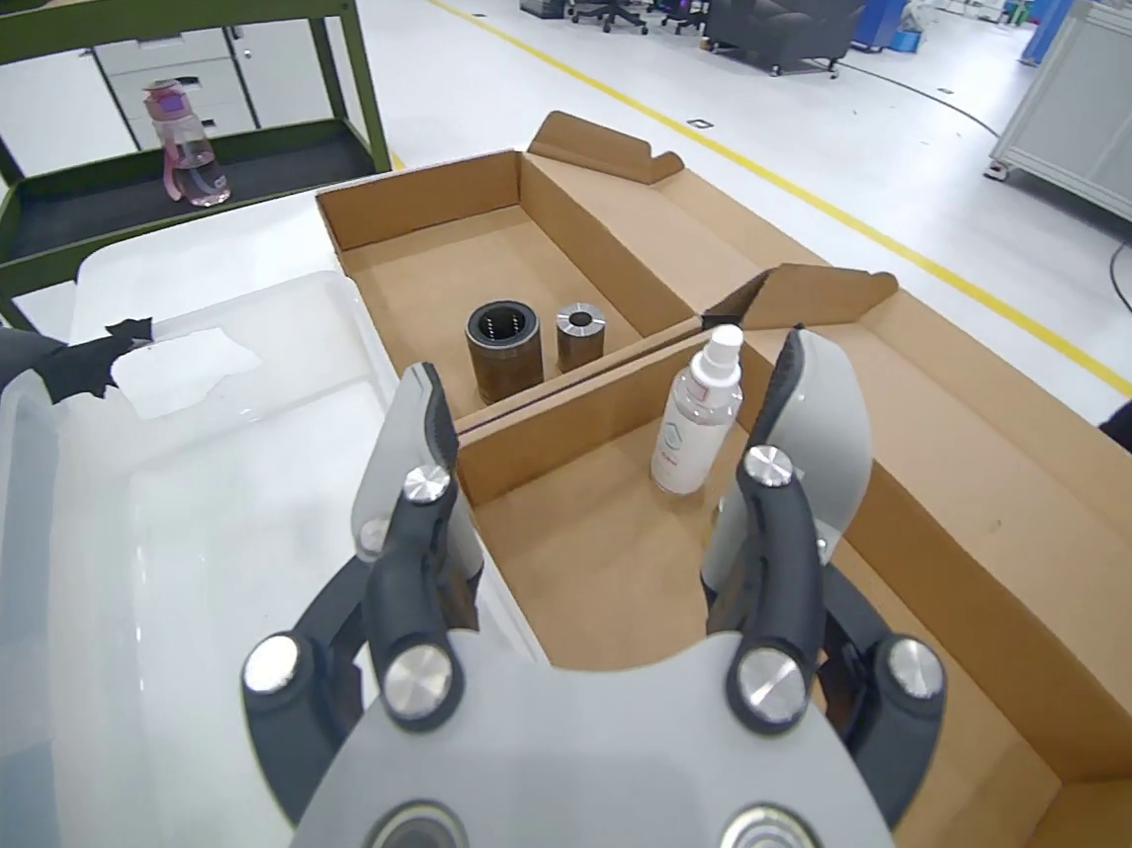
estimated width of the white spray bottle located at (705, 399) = 0.041 m.
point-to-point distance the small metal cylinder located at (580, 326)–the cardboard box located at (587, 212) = 0.130 m.
